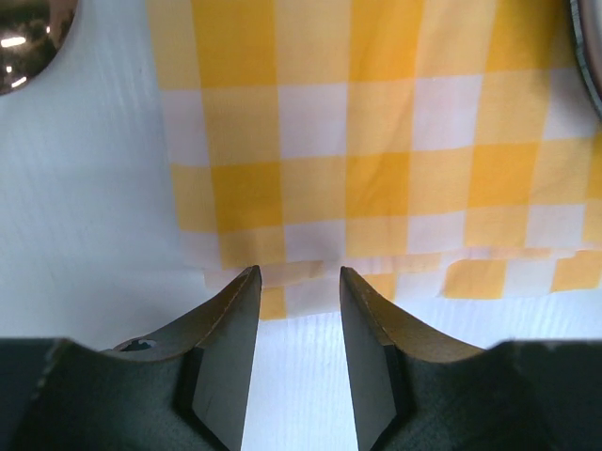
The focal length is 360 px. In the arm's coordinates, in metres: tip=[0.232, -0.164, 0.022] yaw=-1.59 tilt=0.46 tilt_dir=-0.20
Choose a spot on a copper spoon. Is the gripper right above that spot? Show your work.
Copper spoon: pixel (34, 25)
Where the gripper would land: (287, 271)
Error right in the image ≈ -0.078 m
Error up in the image ≈ 0.093 m
Image right, in the arm's axes = (cos(yaw), sin(yaw)) = (cos(-1.59), sin(-1.59)) = (-0.019, -1.000)
Image up, in the arm's axes = (-sin(yaw), cos(yaw)) = (1.000, -0.019)
Move = error right × image right + error up × image up = -0.078 × (-0.019, -1.000) + 0.093 × (1.000, -0.019) = (0.094, 0.076) m
Goal = tip + move = (0.232, -0.164) + (0.094, 0.076) = (0.326, -0.088) m
Distance to move = √(0.094² + 0.076²) = 0.121 m
Lined up (within 0.02 m)? 0.121 ≥ 0.02, so no
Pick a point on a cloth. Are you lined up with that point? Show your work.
Cloth: pixel (410, 143)
Where the gripper would land: (287, 271)
Error right in the image ≈ 0.047 m
Error up in the image ≈ 0.054 m
Image right, in the arm's axes = (cos(yaw), sin(yaw)) = (cos(-1.59), sin(-1.59)) = (-0.019, -1.000)
Image up, in the arm's axes = (-sin(yaw), cos(yaw)) = (1.000, -0.019)
Move = error right × image right + error up × image up = 0.047 × (-0.019, -1.000) + 0.054 × (1.000, -0.019) = (0.053, -0.048) m
Goal = tip + move = (0.232, -0.164) + (0.053, -0.048) = (0.285, -0.212) m
Distance to move = √(0.053² + (-0.048)²) = 0.072 m
Lined up (within 0.02 m)? 0.072 ≥ 0.02, so no
